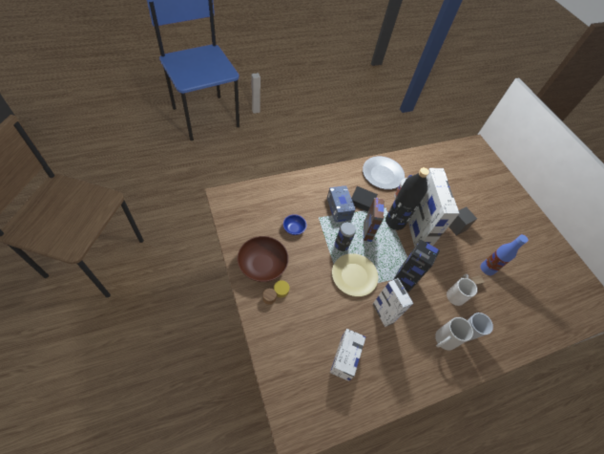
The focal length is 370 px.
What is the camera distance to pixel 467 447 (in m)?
1.890

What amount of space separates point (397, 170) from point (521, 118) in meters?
0.595

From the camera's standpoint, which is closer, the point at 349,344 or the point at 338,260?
the point at 349,344

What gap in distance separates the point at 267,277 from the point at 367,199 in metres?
0.538

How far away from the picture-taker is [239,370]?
6.469 feet

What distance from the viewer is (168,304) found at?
212.1 cm

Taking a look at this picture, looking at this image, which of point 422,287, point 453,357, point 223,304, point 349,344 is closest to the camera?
point 349,344

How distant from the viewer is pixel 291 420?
3.596ft

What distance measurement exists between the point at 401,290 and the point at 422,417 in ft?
3.840

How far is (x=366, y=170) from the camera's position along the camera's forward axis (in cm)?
165.3

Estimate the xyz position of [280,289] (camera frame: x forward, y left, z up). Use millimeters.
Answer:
(1288, 76, -216)

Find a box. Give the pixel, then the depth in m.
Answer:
(363,198), 1.537 m

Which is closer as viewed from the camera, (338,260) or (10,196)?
(338,260)

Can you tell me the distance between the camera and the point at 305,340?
48.31 inches

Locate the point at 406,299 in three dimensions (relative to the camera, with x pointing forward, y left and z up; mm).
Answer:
(1140, -320, -223)

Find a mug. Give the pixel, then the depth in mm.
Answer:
[466,288], 1358 mm

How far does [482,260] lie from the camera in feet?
4.847

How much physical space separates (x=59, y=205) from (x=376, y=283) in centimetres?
160.3

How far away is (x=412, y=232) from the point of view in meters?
1.494

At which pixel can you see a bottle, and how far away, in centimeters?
(502,256), 133.7 centimeters
